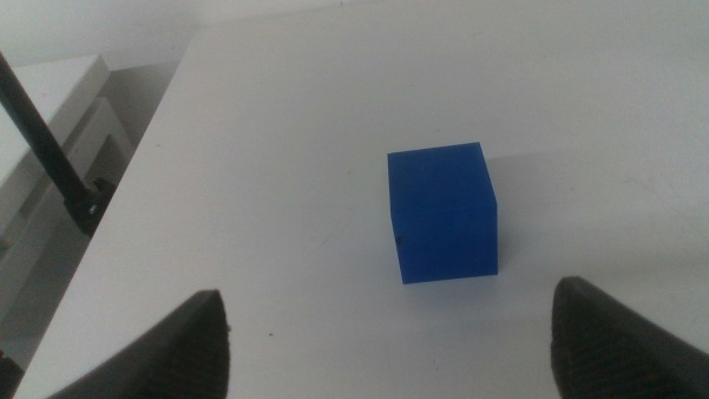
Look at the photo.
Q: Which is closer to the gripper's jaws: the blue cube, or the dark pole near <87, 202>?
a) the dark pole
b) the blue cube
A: b
